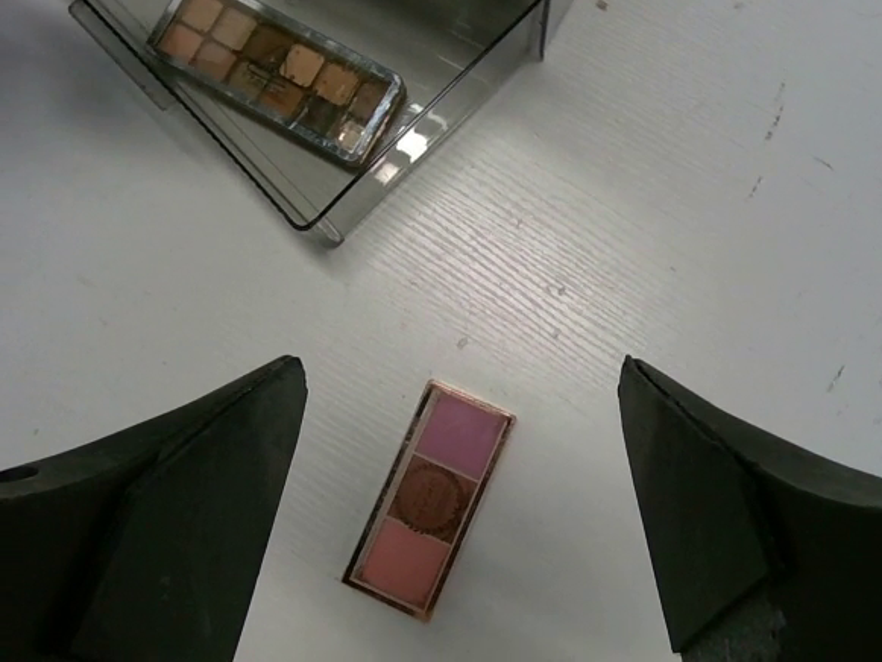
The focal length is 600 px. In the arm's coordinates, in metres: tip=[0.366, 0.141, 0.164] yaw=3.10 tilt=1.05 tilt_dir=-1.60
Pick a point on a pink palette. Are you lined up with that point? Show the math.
Pink palette: at (406, 551)
Where the gripper would land if it went straight down: (476, 389)
Error right in the picture ≈ -0.033 m
Error up in the picture ≈ -0.078 m
Picture right, in the arm's axes = (cos(yaw), sin(yaw)) = (cos(3.10), sin(3.10)) = (-0.999, 0.042)
Picture up, in the arm's axes = (-sin(yaw), cos(yaw)) = (-0.042, -0.999)
Move = error right × picture right + error up × picture up = -0.033 × (-0.999, 0.042) + (-0.078) × (-0.042, -0.999) = (0.036, 0.077) m
Target = tip + move = (0.366, 0.141) + (0.036, 0.077) = (0.402, 0.218) m
Distance to move = √(0.036² + 0.077²) = 0.085 m
Lined up (within 0.02 m)? 0.085 ≥ 0.02, so no
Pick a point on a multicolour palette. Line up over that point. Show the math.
Multicolour palette: at (284, 73)
Where the gripper would land if it went straight down: (476, 389)
Error right in the picture ≈ -0.102 m
Error up in the picture ≈ 0.160 m
Picture right, in the arm's axes = (cos(yaw), sin(yaw)) = (cos(3.10), sin(3.10)) = (-0.999, 0.042)
Picture up, in the arm's axes = (-sin(yaw), cos(yaw)) = (-0.042, -0.999)
Move = error right × picture right + error up × picture up = -0.102 × (-0.999, 0.042) + 0.160 × (-0.042, -0.999) = (0.095, -0.164) m
Target = tip + move = (0.366, 0.141) + (0.095, -0.164) = (0.461, -0.023) m
Distance to move = √(0.095² + (-0.164)²) = 0.190 m
Lined up before the move (within 0.02 m)? 0.190 ≥ 0.02, so no
